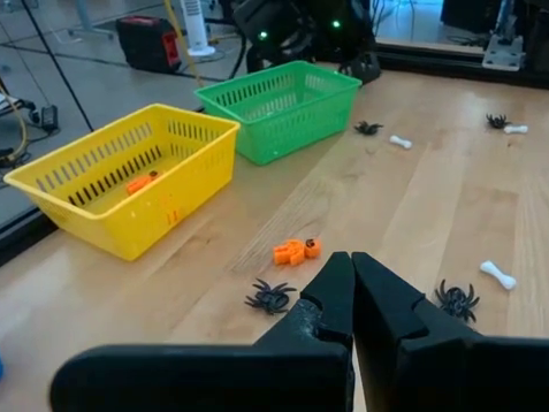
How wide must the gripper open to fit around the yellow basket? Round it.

Probably around 16 cm.

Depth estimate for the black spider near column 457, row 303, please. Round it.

The depth is 24 cm.

